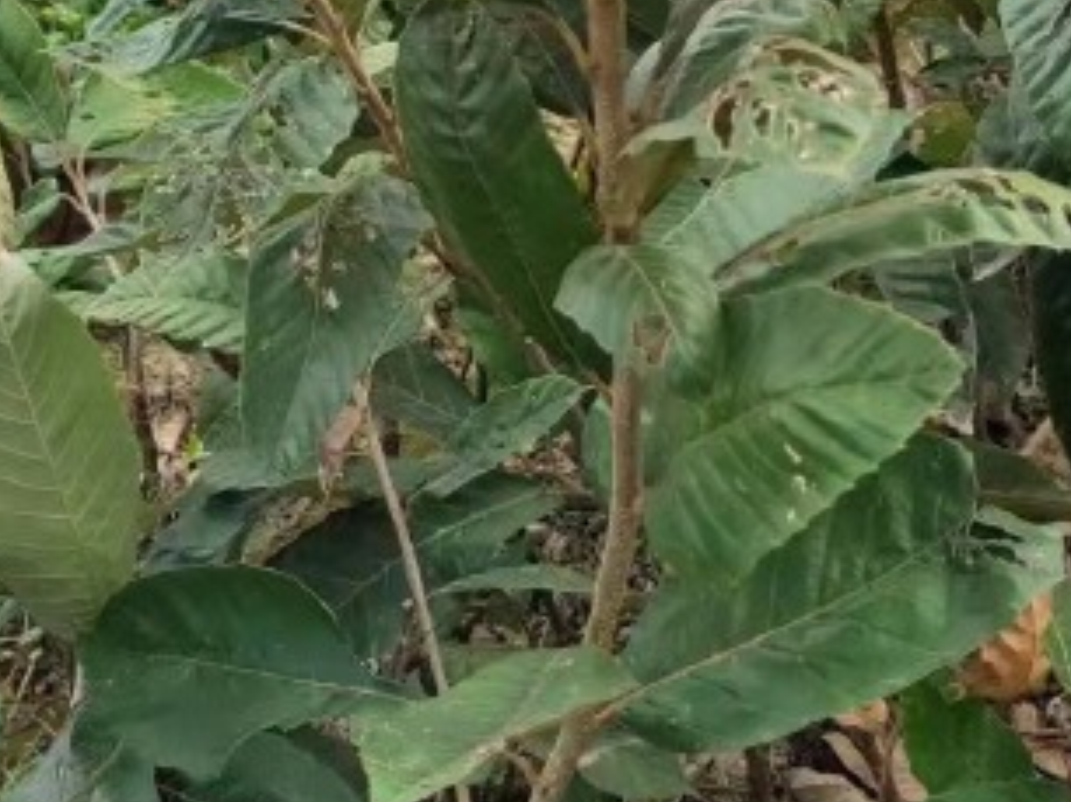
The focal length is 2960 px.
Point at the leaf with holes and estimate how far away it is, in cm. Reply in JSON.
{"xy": [838, 611], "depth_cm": 91.1}
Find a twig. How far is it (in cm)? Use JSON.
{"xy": [428, 646], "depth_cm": 98.1}
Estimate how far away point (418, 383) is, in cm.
109.3
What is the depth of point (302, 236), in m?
0.949
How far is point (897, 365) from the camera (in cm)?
79.9
